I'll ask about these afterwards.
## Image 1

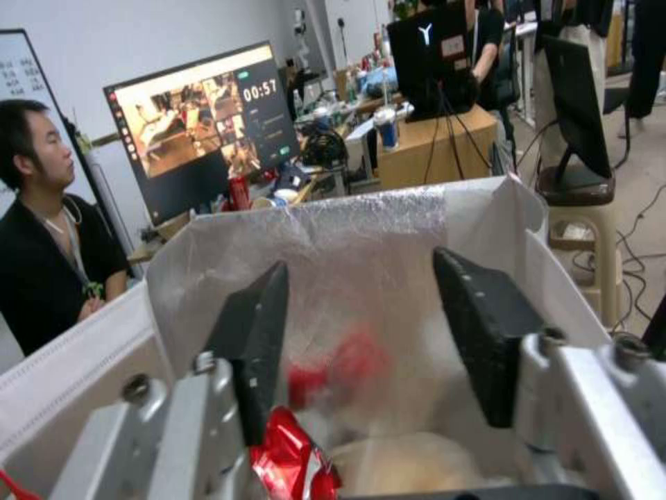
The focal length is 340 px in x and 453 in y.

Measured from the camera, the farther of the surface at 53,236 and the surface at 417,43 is the surface at 417,43.
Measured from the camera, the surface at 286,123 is 1.42 m away.
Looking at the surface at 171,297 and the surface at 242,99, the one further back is the surface at 242,99.
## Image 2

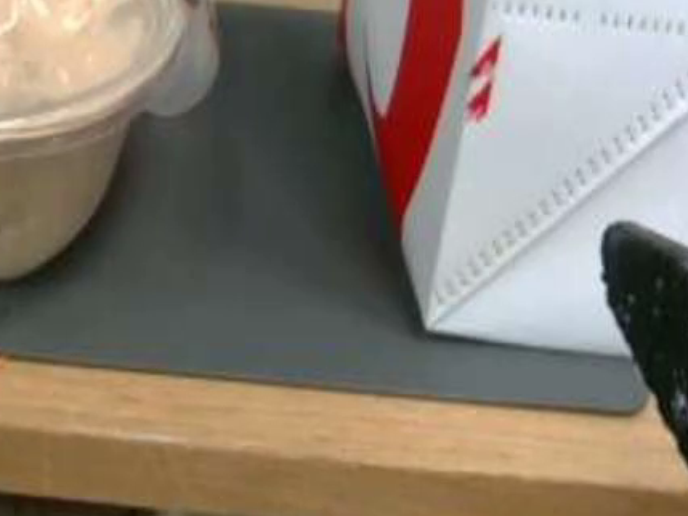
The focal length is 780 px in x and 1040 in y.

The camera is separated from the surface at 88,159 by 0.27 m.
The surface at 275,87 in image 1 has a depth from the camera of 1.39 m.
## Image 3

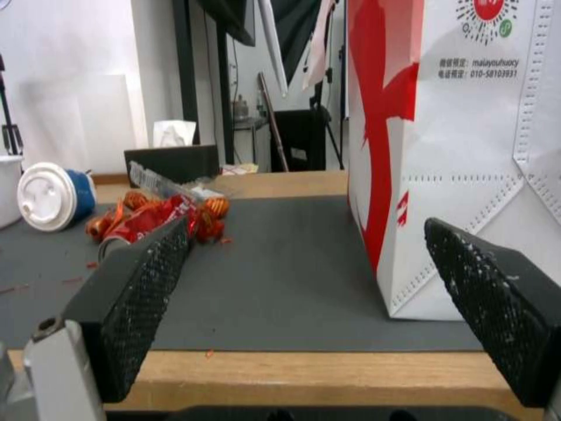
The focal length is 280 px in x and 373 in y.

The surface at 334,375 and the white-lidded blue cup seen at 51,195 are 0.54 m apart.
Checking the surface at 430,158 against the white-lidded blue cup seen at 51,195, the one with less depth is the surface at 430,158.
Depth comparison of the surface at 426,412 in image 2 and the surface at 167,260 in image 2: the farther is the surface at 167,260 in image 2.
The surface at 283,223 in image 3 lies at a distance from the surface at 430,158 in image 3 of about 0.30 m.
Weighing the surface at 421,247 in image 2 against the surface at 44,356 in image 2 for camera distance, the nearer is the surface at 44,356 in image 2.
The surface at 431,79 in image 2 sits 0.30 m from the camera.
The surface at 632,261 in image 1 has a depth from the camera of 1.70 m.
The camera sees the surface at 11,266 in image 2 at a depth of 0.28 m.
